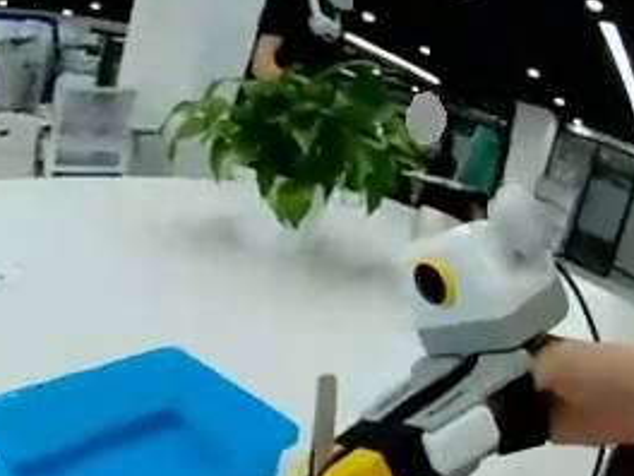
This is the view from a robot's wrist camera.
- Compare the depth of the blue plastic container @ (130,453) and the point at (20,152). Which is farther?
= point at (20,152)
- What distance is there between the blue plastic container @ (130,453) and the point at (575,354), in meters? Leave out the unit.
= 0.270
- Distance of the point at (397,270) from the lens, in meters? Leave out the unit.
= 0.944
